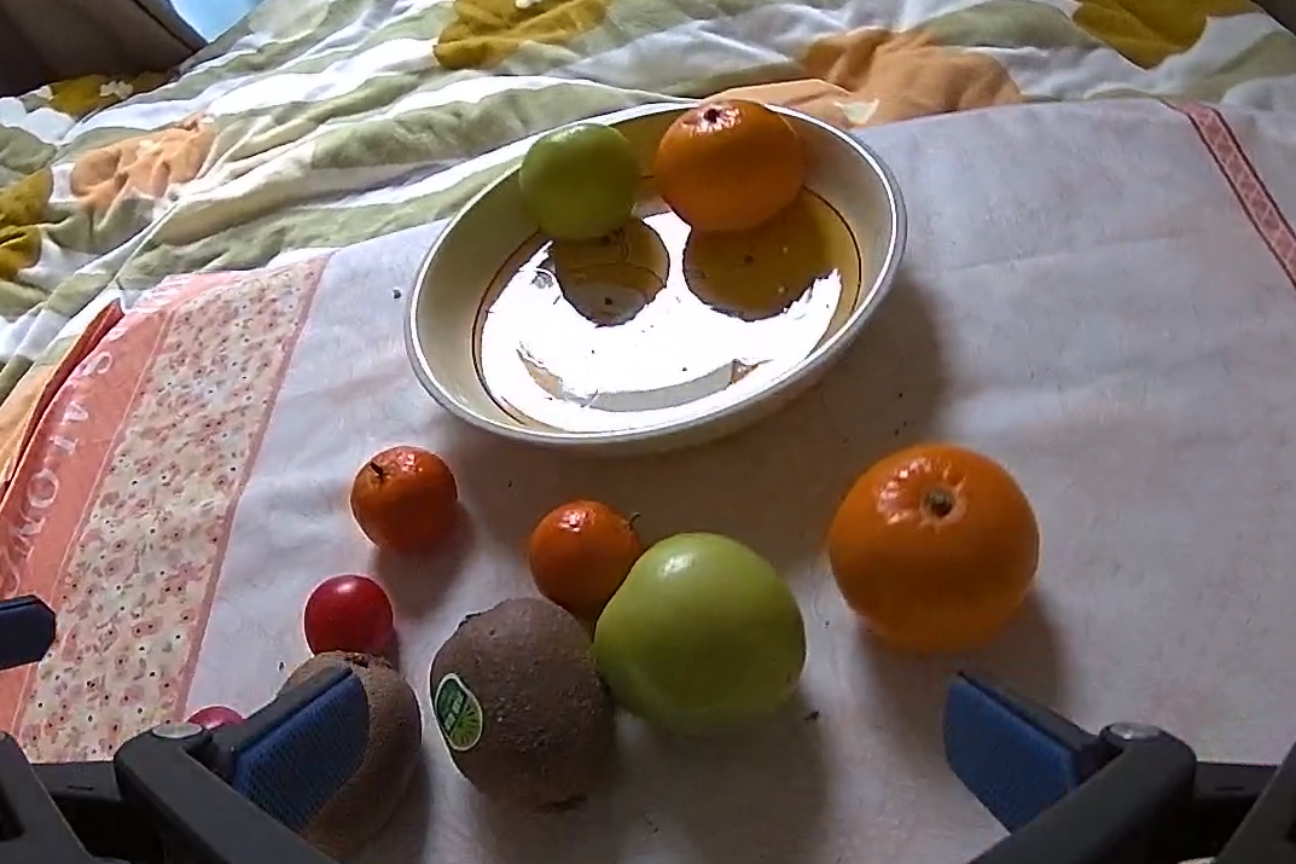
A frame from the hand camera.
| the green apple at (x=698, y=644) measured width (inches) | 2.1 |
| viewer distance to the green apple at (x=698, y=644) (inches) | 9.0 |
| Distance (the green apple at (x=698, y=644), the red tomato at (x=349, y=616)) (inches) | 5.0 |
